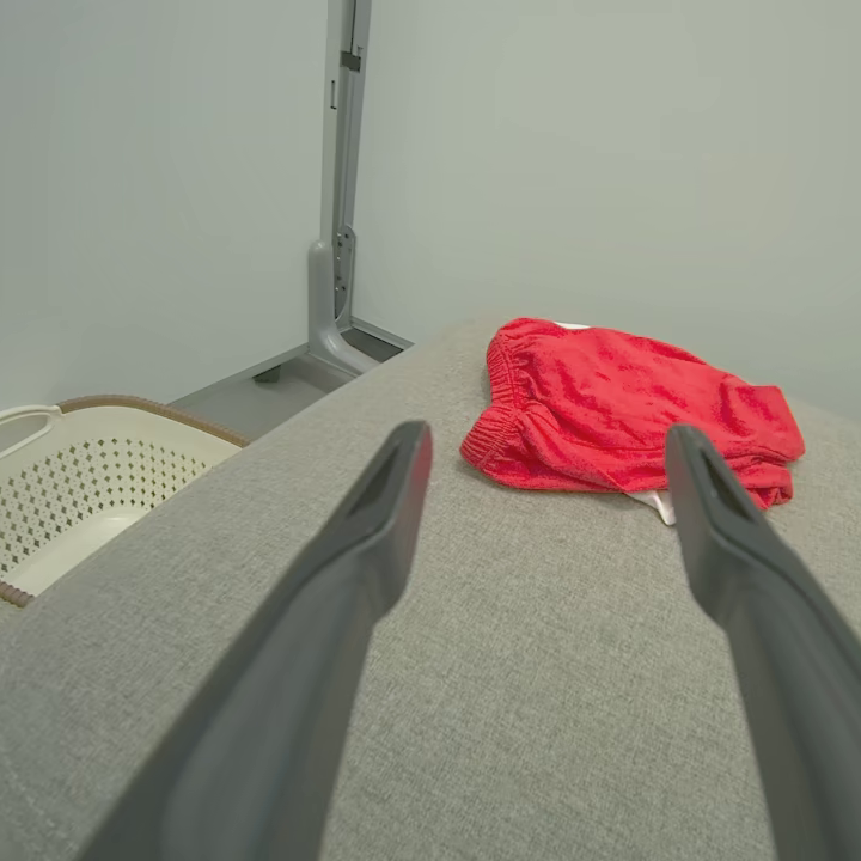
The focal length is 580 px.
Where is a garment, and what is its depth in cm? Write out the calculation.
Pixel: (627, 411)
Opposite edges: (490, 397), (803, 445)
Span in pixels = √((803 - 490)² + (445 - 397)²) = 317 px
Actual span ≈ 20.2 cm
Distance from the camera = focal length · actual span / span in pixels = 580 · 20.2 / 317 = 37.0 cm
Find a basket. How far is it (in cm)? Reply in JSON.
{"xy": [54, 478], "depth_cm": 63.9}
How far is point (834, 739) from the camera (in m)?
0.056
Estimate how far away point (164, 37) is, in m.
0.569
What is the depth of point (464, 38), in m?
0.793
